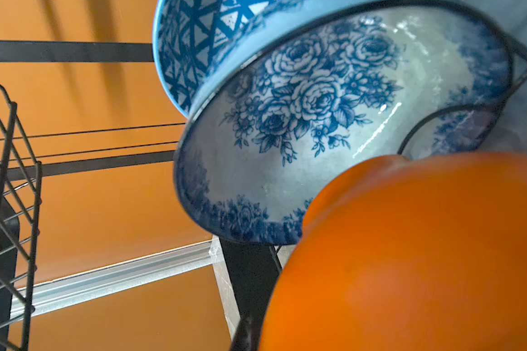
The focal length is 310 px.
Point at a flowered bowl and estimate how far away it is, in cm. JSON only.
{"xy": [359, 56], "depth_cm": 13.1}
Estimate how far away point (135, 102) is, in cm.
37.7
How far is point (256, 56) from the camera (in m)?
0.071
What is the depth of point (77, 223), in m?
0.515
